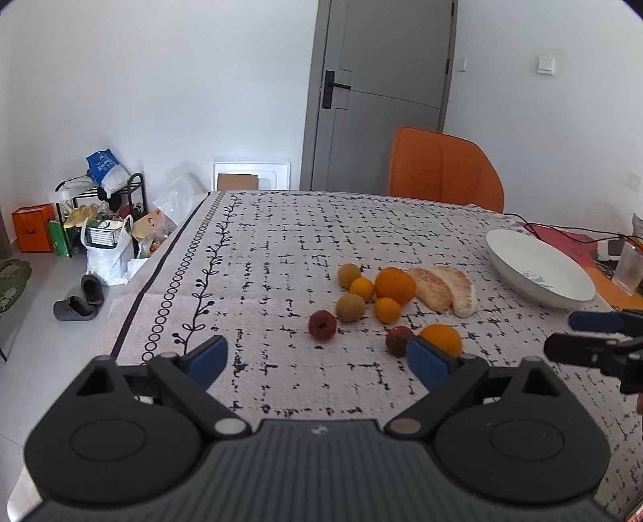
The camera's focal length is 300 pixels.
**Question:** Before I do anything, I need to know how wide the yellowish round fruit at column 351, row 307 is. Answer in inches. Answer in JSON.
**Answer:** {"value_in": 1.1}

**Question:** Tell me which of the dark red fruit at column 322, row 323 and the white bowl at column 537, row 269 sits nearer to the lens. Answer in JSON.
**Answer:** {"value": "dark red fruit"}

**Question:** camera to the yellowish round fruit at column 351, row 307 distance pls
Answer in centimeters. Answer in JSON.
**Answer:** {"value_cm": 26.7}

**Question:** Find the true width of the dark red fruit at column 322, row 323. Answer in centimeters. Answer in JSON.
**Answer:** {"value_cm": 2.3}

